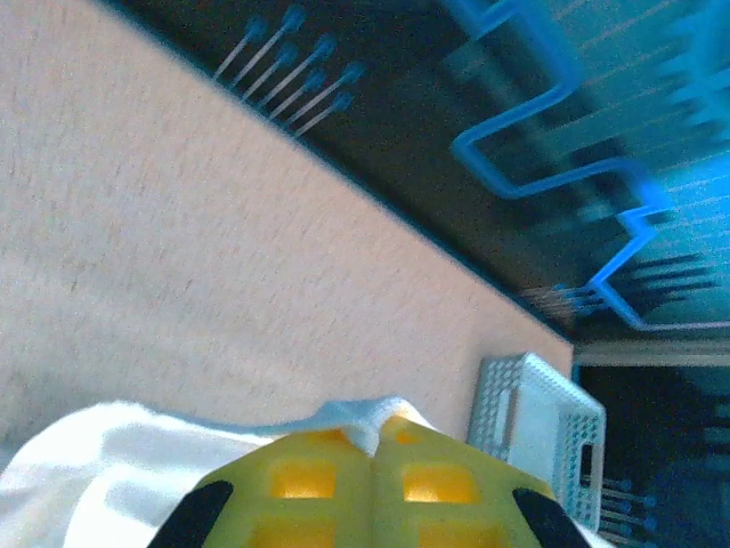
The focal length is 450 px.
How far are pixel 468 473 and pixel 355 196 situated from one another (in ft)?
1.764

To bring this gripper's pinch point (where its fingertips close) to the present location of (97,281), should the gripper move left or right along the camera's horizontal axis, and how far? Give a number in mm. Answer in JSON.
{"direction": "left", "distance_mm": 229}

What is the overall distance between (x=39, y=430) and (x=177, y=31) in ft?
1.262

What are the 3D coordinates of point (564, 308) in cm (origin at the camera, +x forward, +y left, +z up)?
(83.1, -37.4, -6.6)

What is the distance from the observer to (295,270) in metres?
0.510

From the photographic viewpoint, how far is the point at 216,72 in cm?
47.9

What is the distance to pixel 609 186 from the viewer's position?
0.507m

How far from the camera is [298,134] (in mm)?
544

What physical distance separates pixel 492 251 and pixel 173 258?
476 millimetres

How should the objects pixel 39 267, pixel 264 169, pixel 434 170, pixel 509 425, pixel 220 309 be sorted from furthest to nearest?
1. pixel 509 425
2. pixel 434 170
3. pixel 264 169
4. pixel 220 309
5. pixel 39 267

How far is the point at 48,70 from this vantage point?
0.373m

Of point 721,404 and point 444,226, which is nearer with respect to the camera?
point 444,226

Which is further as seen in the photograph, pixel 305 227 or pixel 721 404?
pixel 721 404

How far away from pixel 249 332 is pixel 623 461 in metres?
0.777

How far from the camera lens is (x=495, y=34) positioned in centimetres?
37.2

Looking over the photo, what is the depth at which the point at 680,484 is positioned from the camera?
76.1 centimetres

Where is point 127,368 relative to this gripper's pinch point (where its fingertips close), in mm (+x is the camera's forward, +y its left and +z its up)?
(288, 207, -48)

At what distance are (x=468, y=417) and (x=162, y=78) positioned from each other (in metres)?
0.600

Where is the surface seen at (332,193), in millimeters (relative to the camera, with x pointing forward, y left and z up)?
(564, 41, 101)

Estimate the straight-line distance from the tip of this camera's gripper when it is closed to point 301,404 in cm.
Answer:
41.8

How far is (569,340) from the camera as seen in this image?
3.127 ft

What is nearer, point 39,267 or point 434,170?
point 39,267

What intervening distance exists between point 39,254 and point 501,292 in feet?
2.231

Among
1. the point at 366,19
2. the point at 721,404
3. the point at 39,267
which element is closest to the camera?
the point at 39,267

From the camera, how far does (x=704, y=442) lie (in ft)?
2.498

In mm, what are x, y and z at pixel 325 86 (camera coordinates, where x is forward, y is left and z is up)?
(467, 41, 197)

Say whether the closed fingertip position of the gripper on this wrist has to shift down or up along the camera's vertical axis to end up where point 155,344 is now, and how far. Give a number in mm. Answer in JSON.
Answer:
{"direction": "down", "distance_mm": 30}
